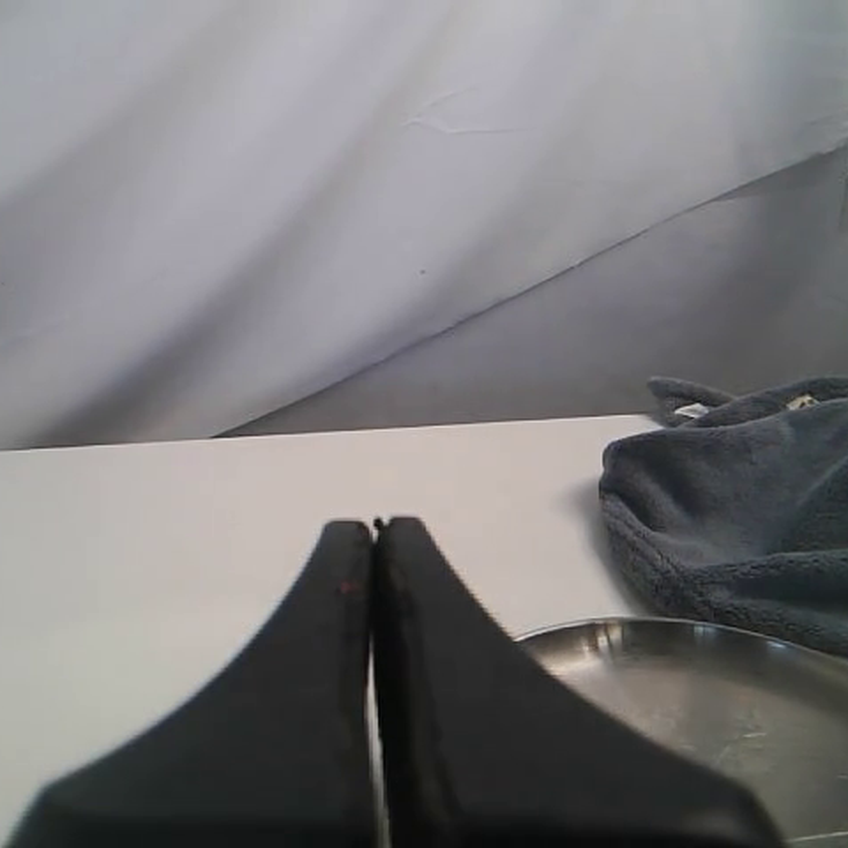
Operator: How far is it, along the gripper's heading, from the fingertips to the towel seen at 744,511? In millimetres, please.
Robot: About 275 millimetres.
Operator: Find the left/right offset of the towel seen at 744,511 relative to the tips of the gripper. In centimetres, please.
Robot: 18.1 centimetres right.
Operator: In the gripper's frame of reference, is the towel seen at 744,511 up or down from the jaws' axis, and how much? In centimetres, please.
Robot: 13.4 centimetres down.
